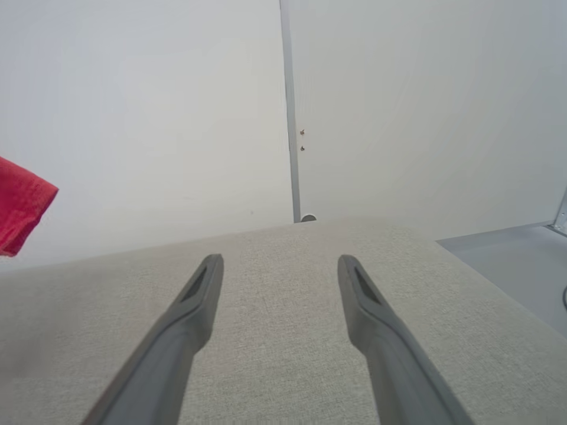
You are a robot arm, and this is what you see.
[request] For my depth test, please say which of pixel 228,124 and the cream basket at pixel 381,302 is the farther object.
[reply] not in the image
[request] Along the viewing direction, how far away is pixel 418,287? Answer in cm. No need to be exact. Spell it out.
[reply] thirty-four centimetres
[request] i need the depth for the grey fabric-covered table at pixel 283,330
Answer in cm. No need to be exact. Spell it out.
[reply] twenty-nine centimetres
